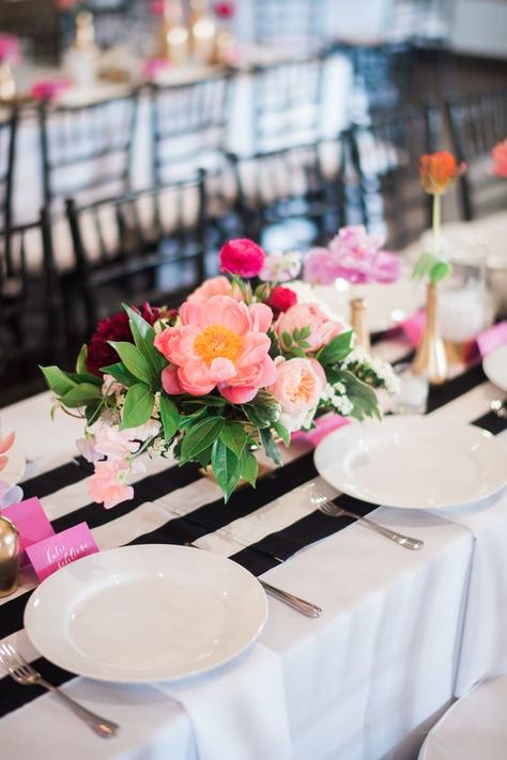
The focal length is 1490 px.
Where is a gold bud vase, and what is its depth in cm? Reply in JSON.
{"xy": [431, 343], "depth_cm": 216.0}
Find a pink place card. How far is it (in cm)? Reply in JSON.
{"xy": [61, 549], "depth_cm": 170.2}
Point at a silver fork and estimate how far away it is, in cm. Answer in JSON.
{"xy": [359, 518], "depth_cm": 178.9}
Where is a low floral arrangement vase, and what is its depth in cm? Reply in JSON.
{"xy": [214, 377], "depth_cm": 161.9}
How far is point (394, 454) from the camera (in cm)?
192.9
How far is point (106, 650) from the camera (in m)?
1.562
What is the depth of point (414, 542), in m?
1.737
